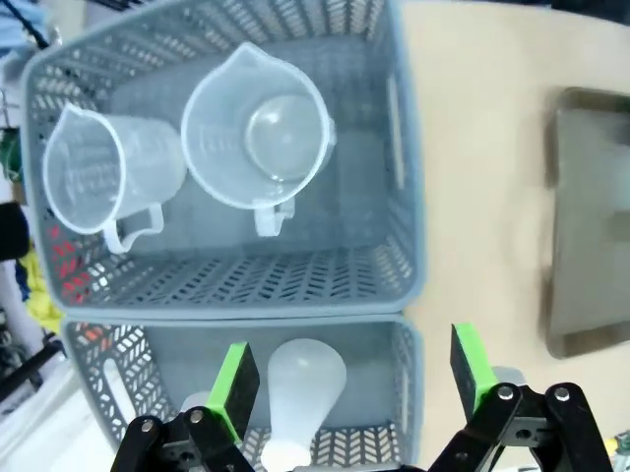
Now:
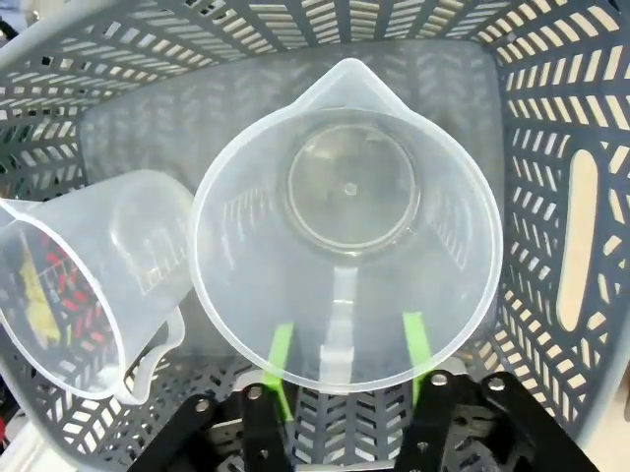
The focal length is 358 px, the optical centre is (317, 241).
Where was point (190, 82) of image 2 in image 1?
[184, 67]
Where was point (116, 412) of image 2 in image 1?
[105, 285]
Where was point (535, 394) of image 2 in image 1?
[400, 258]
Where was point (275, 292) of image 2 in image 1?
[213, 164]
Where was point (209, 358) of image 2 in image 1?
[179, 258]
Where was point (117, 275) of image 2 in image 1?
[130, 146]
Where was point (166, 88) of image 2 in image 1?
[169, 71]
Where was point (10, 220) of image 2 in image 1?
[73, 120]
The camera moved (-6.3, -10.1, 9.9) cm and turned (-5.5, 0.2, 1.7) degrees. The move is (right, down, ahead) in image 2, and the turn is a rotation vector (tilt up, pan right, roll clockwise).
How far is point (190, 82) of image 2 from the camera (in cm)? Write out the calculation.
Match in image 1: (184, 67)
Lens distortion: too large to triangulate
Depth by eye ≈ 19.2 cm
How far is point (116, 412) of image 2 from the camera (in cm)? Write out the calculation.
Match in image 1: (105, 285)
Lens distortion: too large to triangulate
Depth by eye ≈ 20.4 cm
